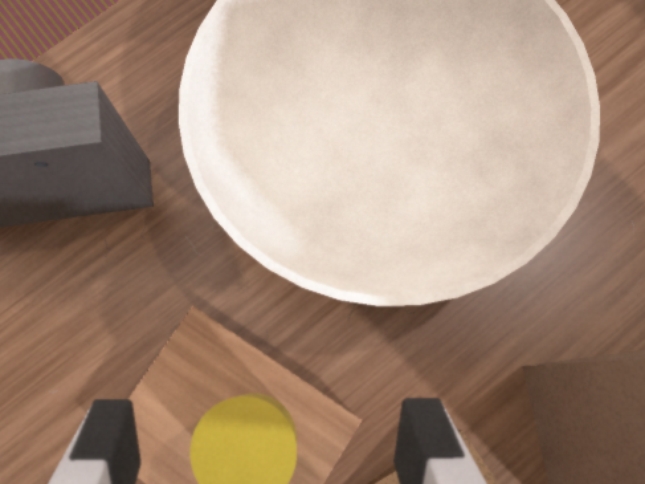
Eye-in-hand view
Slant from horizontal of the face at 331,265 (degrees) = 52
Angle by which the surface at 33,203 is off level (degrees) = 90
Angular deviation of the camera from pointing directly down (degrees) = 15
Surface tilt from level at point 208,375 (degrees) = 0
